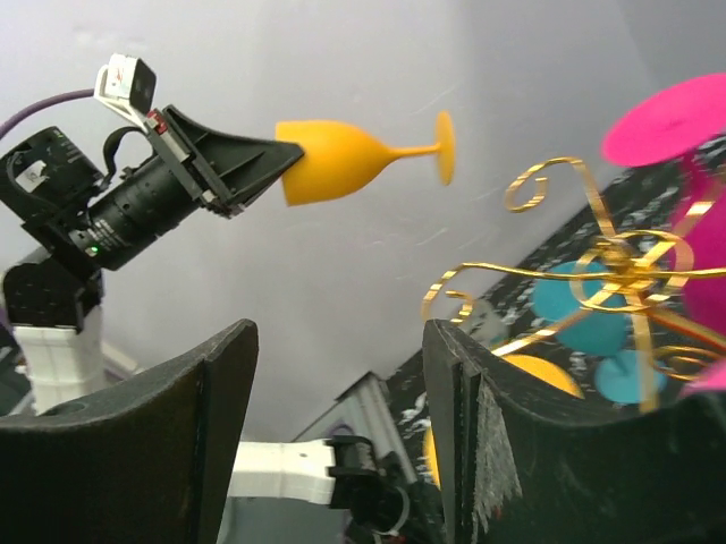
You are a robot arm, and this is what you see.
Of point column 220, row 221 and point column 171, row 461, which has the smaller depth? point column 171, row 461
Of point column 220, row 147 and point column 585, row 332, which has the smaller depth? point column 220, row 147
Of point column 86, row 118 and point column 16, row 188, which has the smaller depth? point column 16, row 188
